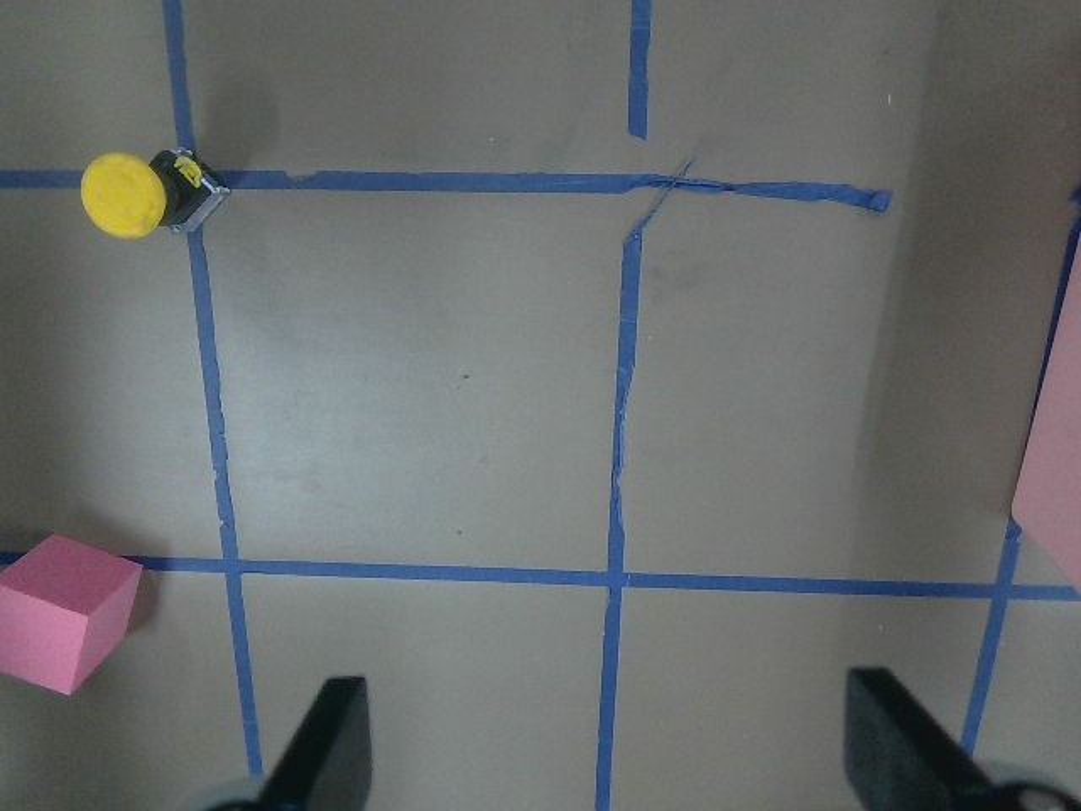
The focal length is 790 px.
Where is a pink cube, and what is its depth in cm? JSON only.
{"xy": [65, 592], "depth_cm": 45.9}
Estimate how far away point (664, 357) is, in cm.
44.4
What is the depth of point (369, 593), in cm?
49.4
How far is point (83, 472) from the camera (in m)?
0.480
